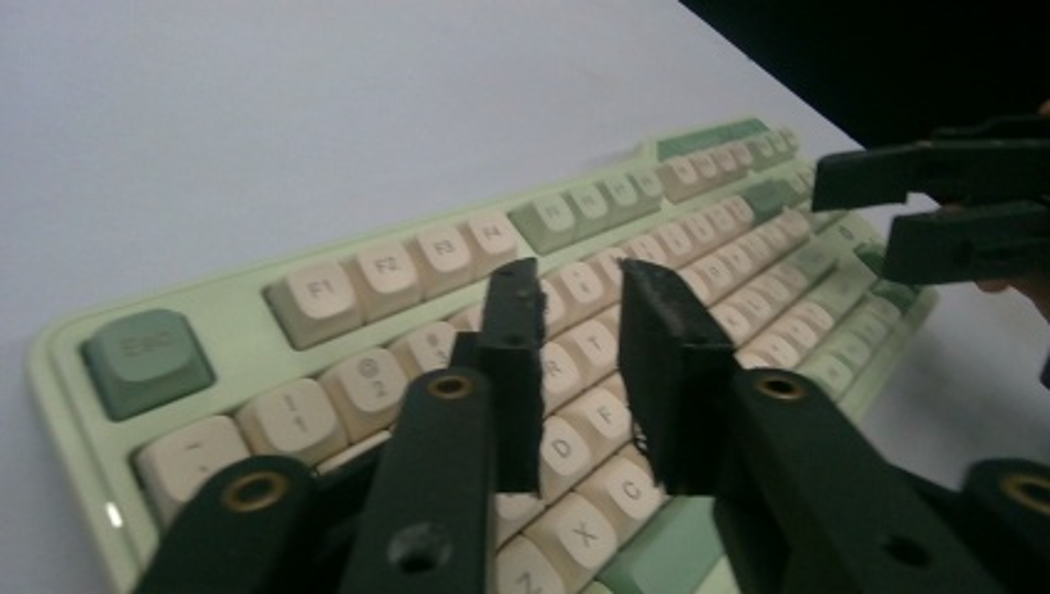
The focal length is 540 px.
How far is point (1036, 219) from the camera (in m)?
0.161
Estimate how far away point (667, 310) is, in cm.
8.5
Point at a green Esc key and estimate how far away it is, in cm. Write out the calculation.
Pixel: (144, 355)
Edge pixels: (129, 317), (163, 402)
Span in pixels = sqrt((163 - 129)**2 + (402 - 317)**2) = 92 px
Real span ~ 1.8 cm
Depth = focal length * real span / span in pixels = 540 * 1.8 / 92 = 10.6 cm
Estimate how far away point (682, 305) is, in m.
0.087
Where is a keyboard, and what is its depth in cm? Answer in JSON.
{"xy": [256, 362], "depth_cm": 12.4}
